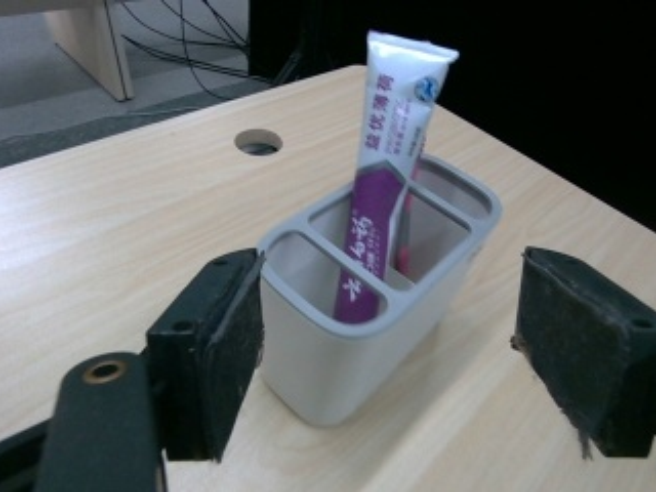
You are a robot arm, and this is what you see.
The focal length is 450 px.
[request] Is the wooden table at 54,255 less than 60cm from the camera?
Options: No | Yes
[reply] Yes
[request] is the point at 579,421 closer than 10cm to the camera
Options: No | Yes
[reply] Yes
[request] What's the distance to the point at 427,439 from the camera position?
Options: 96.1cm | 180.1cm | 51.3cm | 27.4cm
[reply] 27.4cm
[request] From this vantage point, how far off is the point at 290,99?
Options: 53.9cm | 26.1cm
[reply] 53.9cm
[request] For this image, is the camera closer to the point at 19,154 or not, when compared with the point at 52,273?
Options: No | Yes
[reply] No
